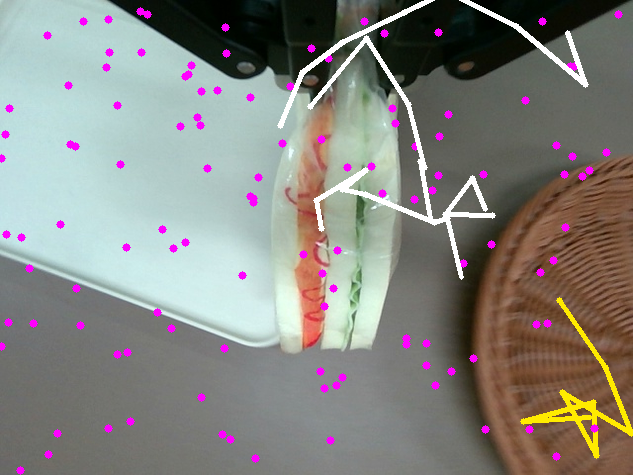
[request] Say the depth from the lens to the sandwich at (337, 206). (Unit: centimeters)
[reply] 13.9 cm
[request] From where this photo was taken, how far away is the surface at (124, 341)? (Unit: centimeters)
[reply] 30.5 cm
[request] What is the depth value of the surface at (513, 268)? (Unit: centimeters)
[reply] 26.0 cm
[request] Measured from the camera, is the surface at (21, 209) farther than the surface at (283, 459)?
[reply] yep
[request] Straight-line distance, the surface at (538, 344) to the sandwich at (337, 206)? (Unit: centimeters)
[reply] 24.0 cm
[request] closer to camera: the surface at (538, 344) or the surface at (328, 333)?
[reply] the surface at (328, 333)
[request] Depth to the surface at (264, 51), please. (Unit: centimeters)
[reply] 10.8 cm
